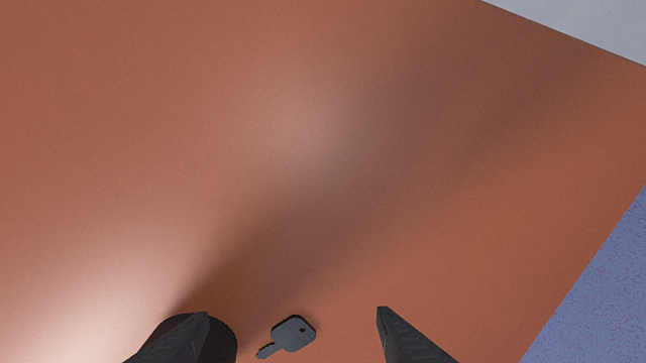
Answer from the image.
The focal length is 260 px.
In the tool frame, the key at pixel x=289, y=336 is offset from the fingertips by 0.7 cm left, 5.5 cm down and 3.8 cm forward.
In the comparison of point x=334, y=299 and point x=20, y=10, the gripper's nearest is point x=334, y=299.
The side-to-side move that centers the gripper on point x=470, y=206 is 10.3 cm right.
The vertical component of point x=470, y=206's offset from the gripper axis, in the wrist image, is 3.6 cm up.
